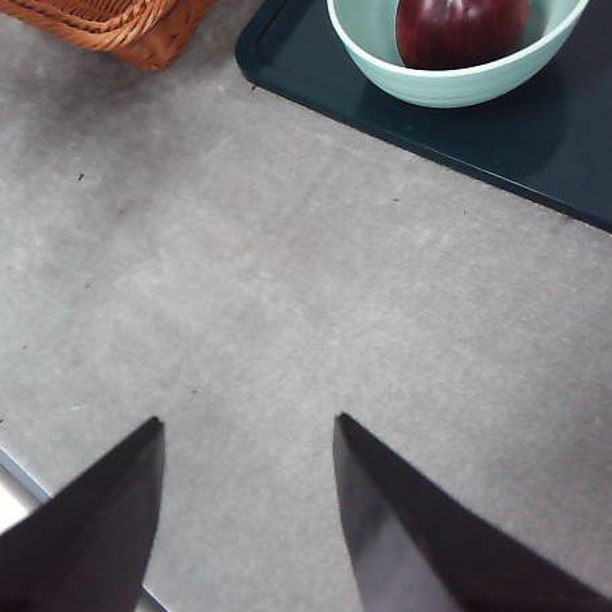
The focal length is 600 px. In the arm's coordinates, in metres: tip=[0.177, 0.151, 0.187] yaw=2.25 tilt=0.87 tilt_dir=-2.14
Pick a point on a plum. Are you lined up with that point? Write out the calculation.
Plum: at (460, 14)
Spot straight below the gripper: (376, 512)
Gap right in the image ≈ 0.064 m
Gap up in the image ≈ 0.207 m
Image right, in the arm's axes = (cos(yaw), sin(yaw)) = (cos(2.25), sin(2.25)) = (-0.628, 0.778)
Image up, in the arm's axes = (-sin(yaw), cos(yaw)) = (-0.778, -0.628)
Move = gap right × image right + gap up × image up = 0.064 × (-0.628, 0.778) + 0.207 × (-0.778, -0.628) = (-0.201, -0.080) m
Goal = tip + move = (0.177, 0.151) + (-0.201, -0.080) = (-0.024, 0.071) m
Length of the move = √((-0.201)² + (-0.080)²) = 0.216 m
Lined up (within 0.02 m)? 0.216 ≥ 0.02, so no
